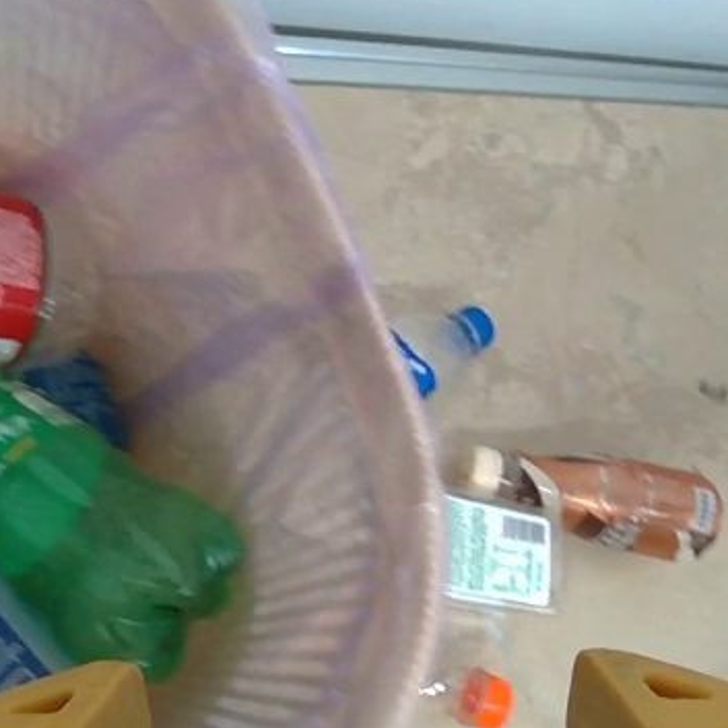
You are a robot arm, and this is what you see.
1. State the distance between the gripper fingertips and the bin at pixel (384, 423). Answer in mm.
Distance is 88 mm.
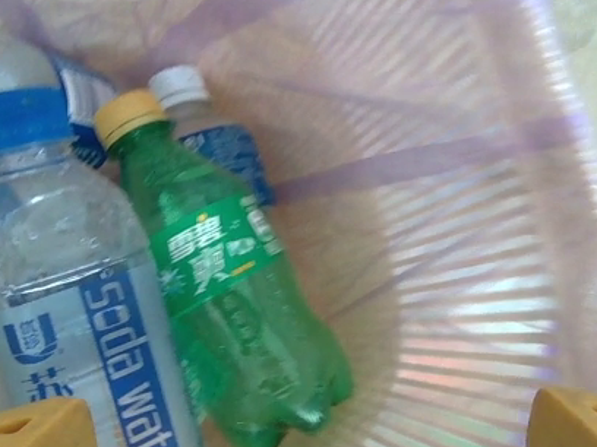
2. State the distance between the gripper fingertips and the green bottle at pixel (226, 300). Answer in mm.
Distance is 128 mm.
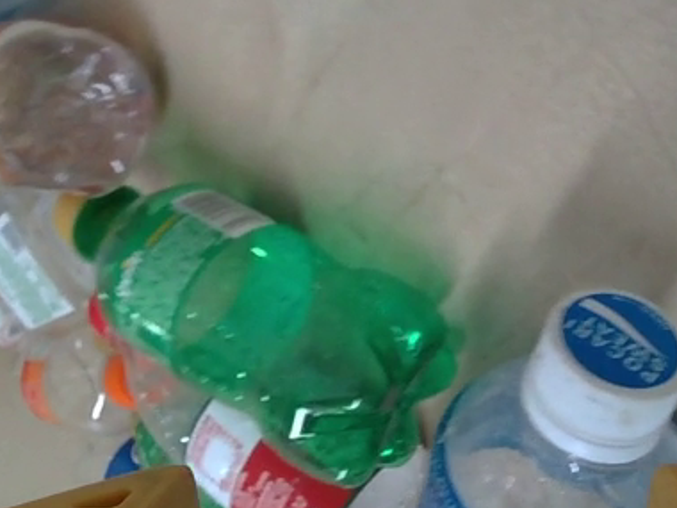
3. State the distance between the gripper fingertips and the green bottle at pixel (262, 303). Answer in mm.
Distance is 112 mm.
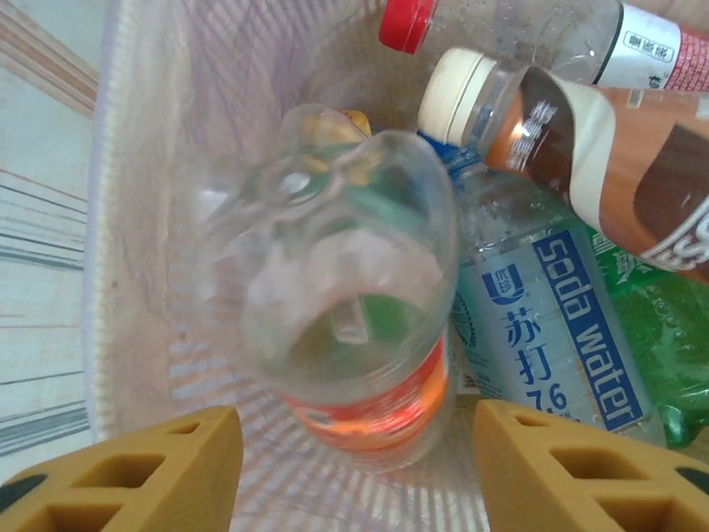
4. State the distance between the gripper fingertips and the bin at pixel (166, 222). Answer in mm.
Distance is 71 mm.
